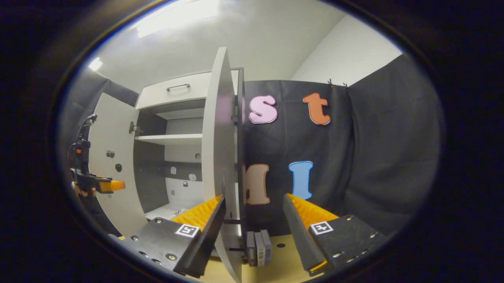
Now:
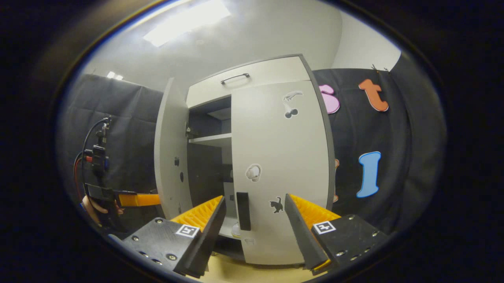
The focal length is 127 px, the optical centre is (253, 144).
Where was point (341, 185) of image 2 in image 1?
[271, 189]
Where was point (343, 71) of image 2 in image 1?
[293, 84]
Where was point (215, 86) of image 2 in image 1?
[162, 91]
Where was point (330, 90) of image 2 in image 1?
[272, 101]
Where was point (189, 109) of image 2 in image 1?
[139, 109]
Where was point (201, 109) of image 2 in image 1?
[149, 110]
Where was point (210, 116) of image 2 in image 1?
[158, 116]
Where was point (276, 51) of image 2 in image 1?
[242, 56]
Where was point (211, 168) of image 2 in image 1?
[153, 163]
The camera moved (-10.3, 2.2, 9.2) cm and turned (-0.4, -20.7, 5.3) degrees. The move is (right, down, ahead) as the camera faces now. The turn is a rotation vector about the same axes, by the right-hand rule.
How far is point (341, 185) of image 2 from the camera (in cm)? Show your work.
In image 1: (271, 189)
Lens distortion: too large to triangulate
Depth by eye ≈ 55.1 cm
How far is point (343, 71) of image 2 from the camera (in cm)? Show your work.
In image 1: (293, 84)
Lens distortion: too large to triangulate
Depth by eye ≈ 57.7 cm
